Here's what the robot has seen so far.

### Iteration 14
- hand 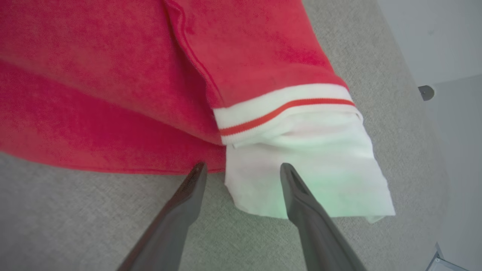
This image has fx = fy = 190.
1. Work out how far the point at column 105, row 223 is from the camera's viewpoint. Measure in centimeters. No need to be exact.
11 cm
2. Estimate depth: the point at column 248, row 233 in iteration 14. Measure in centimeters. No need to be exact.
15 cm
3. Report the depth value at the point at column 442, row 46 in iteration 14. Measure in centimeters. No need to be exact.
30 cm

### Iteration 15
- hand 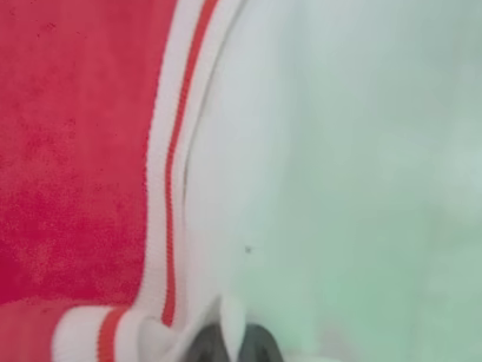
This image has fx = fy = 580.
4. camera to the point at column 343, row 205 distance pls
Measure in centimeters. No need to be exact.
12 cm
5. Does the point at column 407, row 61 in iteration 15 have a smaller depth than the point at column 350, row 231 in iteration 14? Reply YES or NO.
YES
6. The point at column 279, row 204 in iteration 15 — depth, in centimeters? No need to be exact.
11 cm
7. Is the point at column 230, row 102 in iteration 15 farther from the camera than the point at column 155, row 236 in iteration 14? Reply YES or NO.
YES
